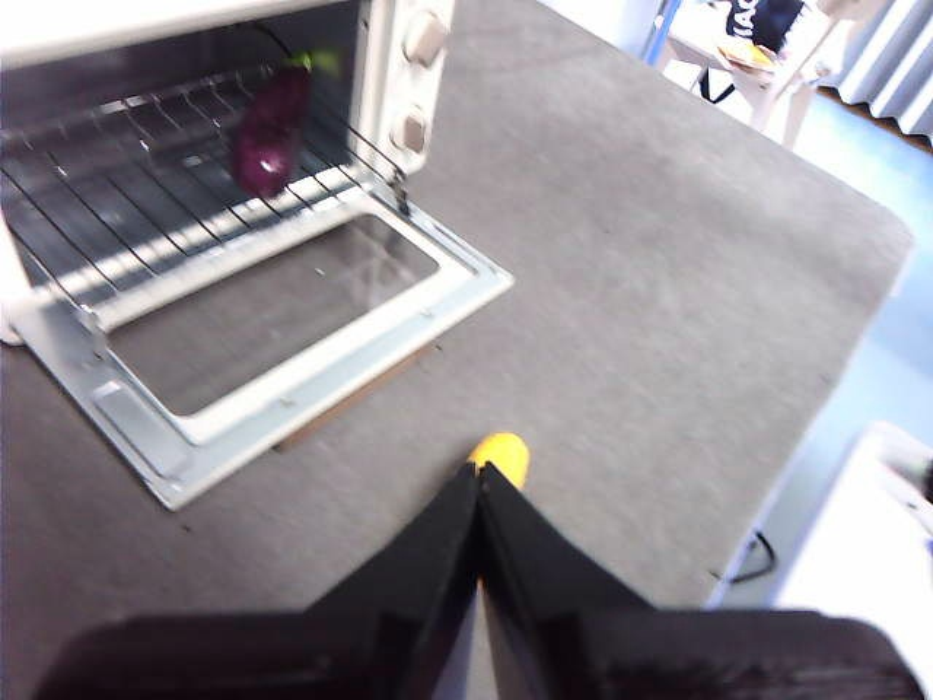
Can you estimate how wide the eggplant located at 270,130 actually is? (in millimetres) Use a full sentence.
In reality, the eggplant located at 270,130 is 43 mm wide.
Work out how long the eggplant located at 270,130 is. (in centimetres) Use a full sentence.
From one end to the other, the eggplant located at 270,130 is roughly 9.4 cm.
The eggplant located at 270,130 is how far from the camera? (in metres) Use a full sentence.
From where the picture was taken, the eggplant located at 270,130 is about 0.457 m away.
